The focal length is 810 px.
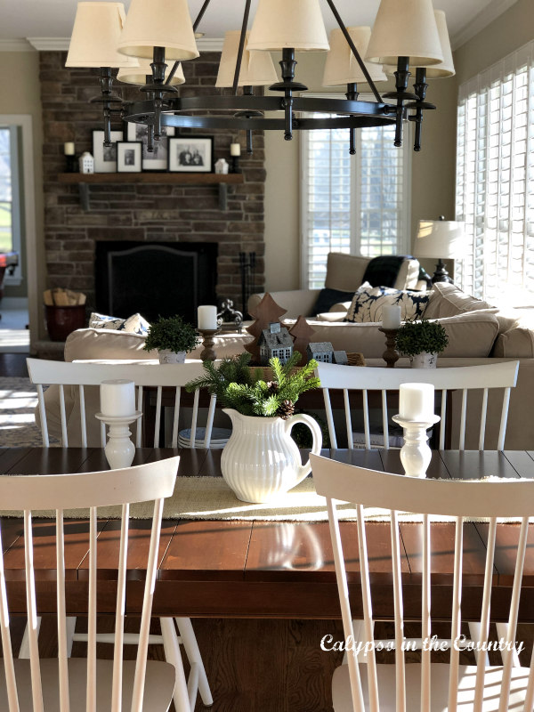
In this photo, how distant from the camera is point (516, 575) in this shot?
1196 millimetres

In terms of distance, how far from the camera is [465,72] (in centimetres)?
716

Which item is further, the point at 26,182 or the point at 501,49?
the point at 26,182

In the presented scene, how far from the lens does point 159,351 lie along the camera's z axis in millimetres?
3383

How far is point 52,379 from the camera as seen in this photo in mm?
2420

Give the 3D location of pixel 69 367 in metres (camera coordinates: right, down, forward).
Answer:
(-0.58, 0.03, 2.42)

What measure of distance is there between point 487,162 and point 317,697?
15.9 ft

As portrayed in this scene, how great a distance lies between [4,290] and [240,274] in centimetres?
555

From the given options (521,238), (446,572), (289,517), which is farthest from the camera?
(521,238)

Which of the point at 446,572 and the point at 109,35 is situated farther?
the point at 109,35

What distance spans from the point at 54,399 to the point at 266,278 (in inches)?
178

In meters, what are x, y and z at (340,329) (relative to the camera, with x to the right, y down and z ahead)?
(0.33, -0.12, 3.71)

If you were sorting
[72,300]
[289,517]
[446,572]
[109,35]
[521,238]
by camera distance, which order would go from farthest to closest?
[72,300] → [521,238] → [109,35] → [289,517] → [446,572]

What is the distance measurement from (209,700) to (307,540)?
2.86 ft

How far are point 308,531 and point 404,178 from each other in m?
6.67

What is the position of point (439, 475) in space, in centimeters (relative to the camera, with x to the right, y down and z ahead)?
(42, 29, 199)

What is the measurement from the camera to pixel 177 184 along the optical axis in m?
7.76

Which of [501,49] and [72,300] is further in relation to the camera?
[72,300]

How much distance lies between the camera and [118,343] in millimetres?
3598

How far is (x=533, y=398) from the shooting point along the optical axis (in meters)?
3.58

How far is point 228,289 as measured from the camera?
788 cm

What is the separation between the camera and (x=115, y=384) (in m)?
1.90

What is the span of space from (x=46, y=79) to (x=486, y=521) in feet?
23.1
